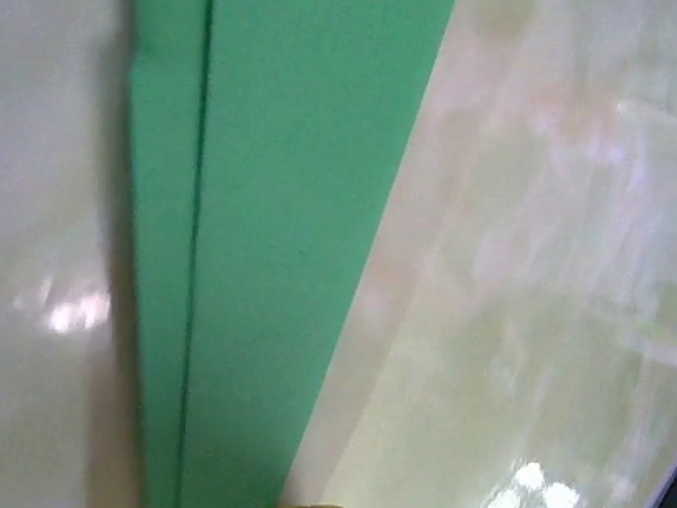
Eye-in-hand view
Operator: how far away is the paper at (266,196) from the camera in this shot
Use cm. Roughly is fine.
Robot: ~7 cm.
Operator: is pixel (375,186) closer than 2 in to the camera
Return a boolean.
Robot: False
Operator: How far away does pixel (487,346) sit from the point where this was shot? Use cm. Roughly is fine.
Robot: ~12 cm.
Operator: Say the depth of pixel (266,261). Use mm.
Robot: ~73 mm.
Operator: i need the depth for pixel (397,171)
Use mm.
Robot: ~88 mm.
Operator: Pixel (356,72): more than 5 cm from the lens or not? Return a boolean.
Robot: True
